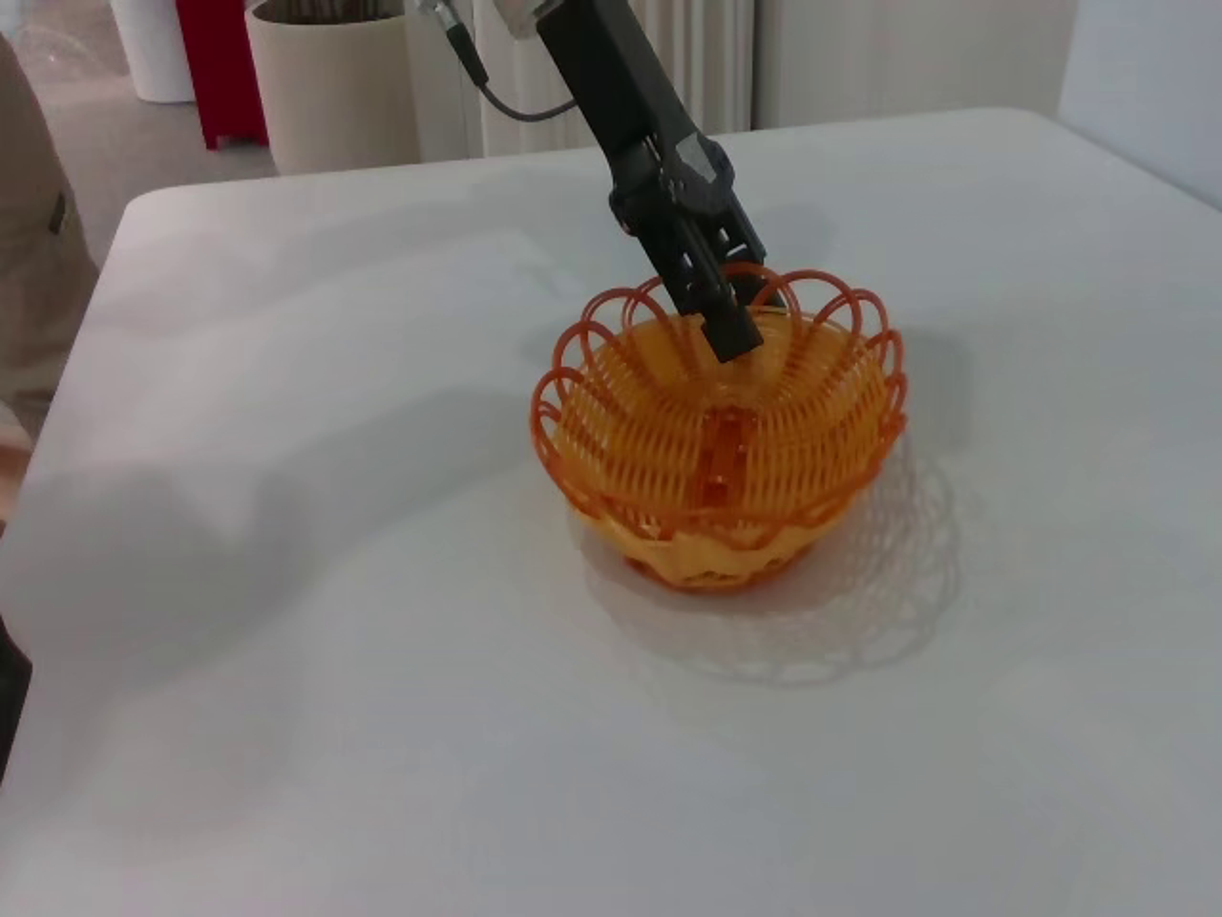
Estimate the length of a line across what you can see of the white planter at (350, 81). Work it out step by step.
Real size ~ 24.4 cm
Edges: (260, 92), (408, 75)
Apparent size = sqrt((408 - 260)**2 + (92 - 75)**2) = 149 px
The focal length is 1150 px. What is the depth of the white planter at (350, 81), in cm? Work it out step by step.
Depth = focal length * real size / apparent size = 1150 * 24.4 / 149 = 188.3 cm
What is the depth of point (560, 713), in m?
0.32
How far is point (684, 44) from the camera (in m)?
1.77
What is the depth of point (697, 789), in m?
0.29
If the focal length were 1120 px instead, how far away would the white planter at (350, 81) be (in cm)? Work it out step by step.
Depth = focal length * real size / apparent size = 1120 * 24.4 / 149 = 183.4 cm
